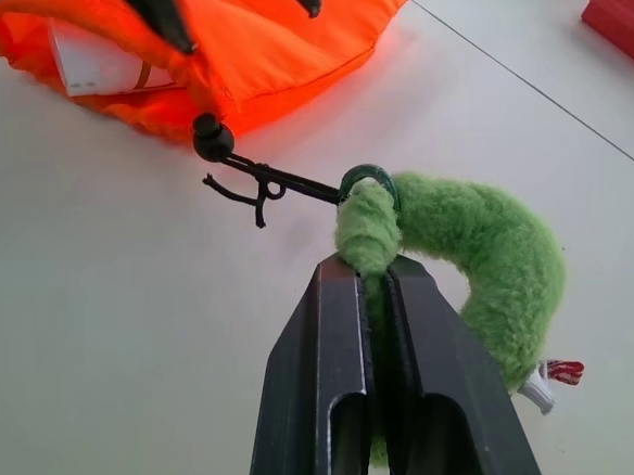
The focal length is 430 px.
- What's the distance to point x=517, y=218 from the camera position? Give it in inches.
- 3.8 inches
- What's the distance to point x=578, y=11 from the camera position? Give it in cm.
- 39.6 centimeters
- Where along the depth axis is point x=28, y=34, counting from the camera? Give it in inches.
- 7.7 inches
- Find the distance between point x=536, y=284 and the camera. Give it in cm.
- 9.2 centimeters
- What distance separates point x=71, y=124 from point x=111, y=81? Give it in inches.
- 1.1 inches
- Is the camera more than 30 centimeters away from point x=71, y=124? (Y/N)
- N
